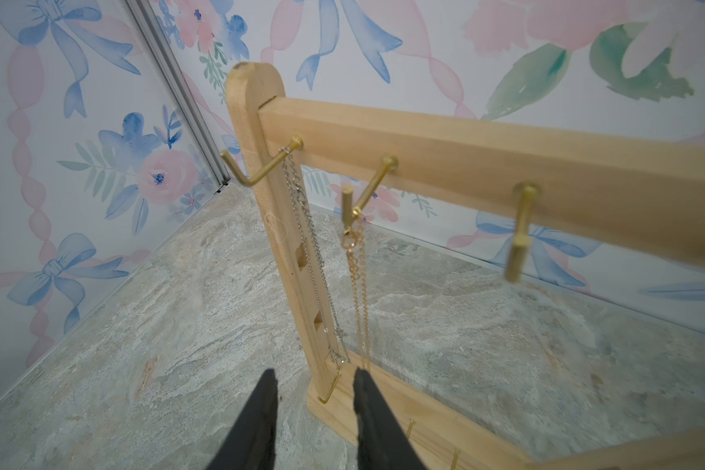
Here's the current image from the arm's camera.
Prompt: Find the offset of the jewelry display stand at pixel (598, 186) from the fingertip point, expressed in the gripper frame. (in mm) Reply in plain English.
Response: 67 mm to the right, 67 mm up and 1 mm forward in the hand's frame.

